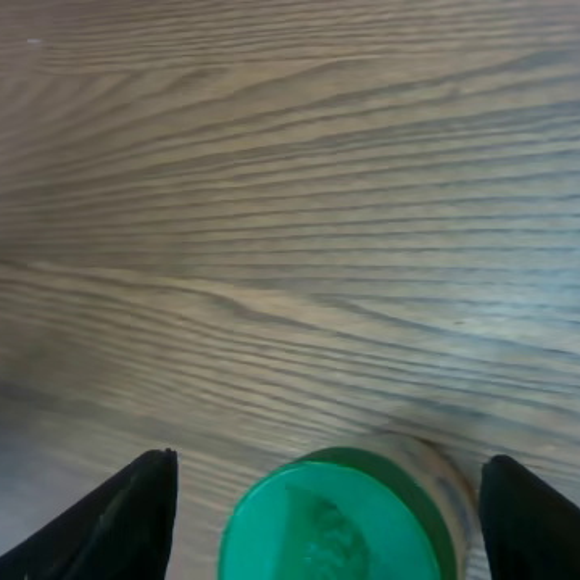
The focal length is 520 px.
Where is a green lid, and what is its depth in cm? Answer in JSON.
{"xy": [324, 524], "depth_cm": 13.9}
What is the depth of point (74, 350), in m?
0.289
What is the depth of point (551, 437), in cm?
20.0
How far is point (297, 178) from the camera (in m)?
0.259
